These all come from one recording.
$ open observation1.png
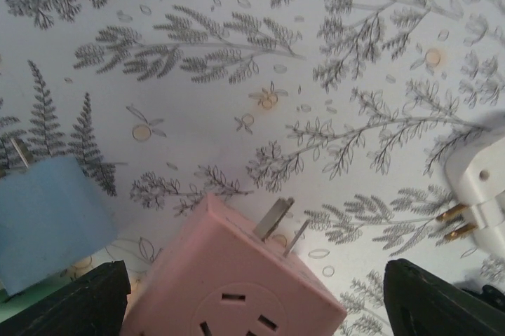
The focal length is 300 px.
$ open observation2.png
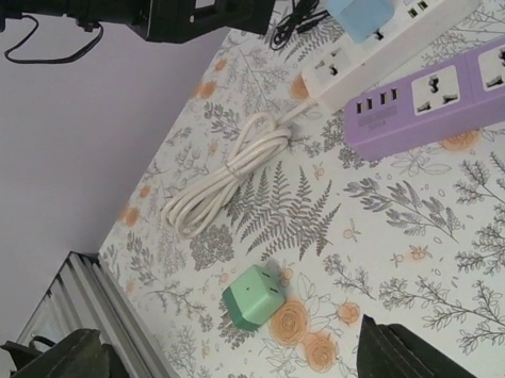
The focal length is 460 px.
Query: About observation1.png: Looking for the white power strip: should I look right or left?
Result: right
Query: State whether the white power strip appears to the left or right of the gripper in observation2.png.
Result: right
